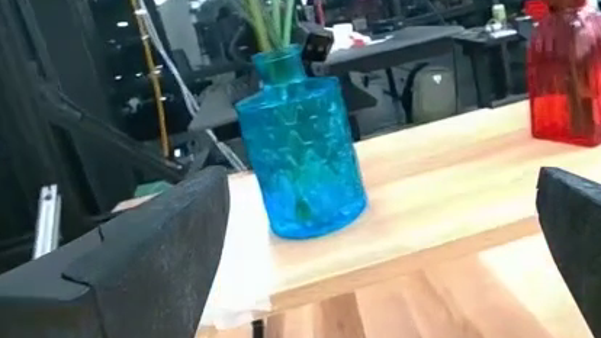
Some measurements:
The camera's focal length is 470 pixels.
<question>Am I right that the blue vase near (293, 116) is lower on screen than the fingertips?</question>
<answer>No.</answer>
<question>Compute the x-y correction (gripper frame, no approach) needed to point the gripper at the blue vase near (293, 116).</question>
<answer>Left: 4.0 cm; down: 4.3 cm.</answer>
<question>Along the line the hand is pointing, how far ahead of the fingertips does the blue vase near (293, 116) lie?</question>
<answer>14.6 cm.</answer>
